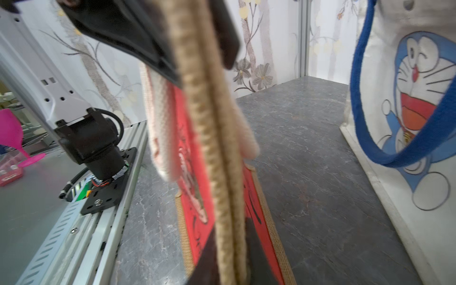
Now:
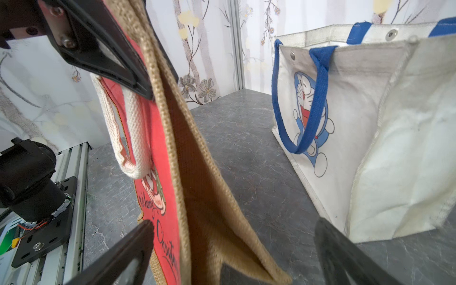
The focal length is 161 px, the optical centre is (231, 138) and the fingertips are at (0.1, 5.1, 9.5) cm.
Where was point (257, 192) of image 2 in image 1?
[309, 206]
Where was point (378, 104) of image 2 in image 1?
out of view
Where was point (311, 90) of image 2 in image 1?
[439, 62]
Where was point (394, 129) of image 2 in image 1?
out of view
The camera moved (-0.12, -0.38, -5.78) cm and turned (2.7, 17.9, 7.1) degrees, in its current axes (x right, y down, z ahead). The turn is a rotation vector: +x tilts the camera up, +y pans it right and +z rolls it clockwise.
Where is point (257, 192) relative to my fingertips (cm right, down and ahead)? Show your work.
Same point in image 1: (309, 206)
Lens distortion: small
With the camera's turn undone = (309, 206) rotated by (-2.7, -17.9, -7.1) degrees = (262, 201)
Shift in y = 201 - 192 = 9 px, too small to triangulate
Depth ≈ 32.8 cm
Right of the camera ≈ 5.2 cm
Down from the camera ≈ 10.3 cm
From the fingertips = (right, down, depth) - fingertips = (5.2, 10.3, 32.8) - (0.1, 5.1, 9.5) = (5.1, 5.2, 23.3) cm
Between the fingers? no
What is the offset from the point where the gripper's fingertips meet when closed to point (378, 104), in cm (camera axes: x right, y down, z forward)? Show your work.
Same point in image 1: out of view, so can't triangulate
Depth ≈ 14.5 cm
Right of the camera ≈ 13.3 cm
Down from the camera ≈ -2.8 cm
From the fingertips = (right, down, depth) - fingertips = (13.3, -2.8, 14.5) - (0.1, 5.1, 9.5) = (13.2, -7.9, 5.0) cm
Between the fingers? no
